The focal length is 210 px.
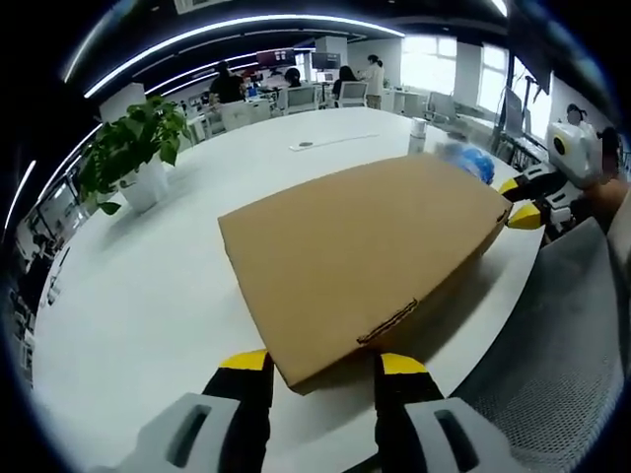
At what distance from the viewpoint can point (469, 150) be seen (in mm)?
380

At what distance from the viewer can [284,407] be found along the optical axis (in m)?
0.144

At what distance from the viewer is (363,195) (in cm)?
16.1

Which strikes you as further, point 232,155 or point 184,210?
point 232,155

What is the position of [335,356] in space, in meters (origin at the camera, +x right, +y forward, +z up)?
(0.005, 0.084, -0.044)

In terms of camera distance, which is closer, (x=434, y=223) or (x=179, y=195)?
(x=434, y=223)

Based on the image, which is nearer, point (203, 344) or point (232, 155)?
point (203, 344)

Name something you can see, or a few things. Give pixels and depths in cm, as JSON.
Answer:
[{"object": "closed shoe box", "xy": [365, 251], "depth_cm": 12.2}, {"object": "white table", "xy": [147, 286], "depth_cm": 23.5}]

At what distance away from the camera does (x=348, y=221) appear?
14.0cm

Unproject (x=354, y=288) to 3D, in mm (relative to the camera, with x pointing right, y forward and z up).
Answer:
(15, 106, -16)

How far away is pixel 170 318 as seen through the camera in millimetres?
202

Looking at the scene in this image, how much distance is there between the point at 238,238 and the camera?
0.452 feet

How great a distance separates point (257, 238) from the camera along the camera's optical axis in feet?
0.442

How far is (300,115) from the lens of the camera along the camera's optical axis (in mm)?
875

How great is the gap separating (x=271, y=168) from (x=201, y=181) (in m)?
0.197

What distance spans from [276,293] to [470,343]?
0.202 metres

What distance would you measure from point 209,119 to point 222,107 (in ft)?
1.252

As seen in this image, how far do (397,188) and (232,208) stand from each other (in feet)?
0.958
